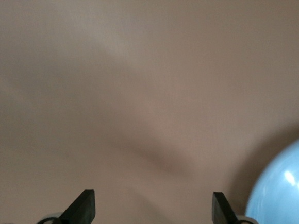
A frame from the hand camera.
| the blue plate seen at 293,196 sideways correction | 14.4 centimeters to the right |
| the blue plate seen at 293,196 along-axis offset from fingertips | 4.3 centimeters |
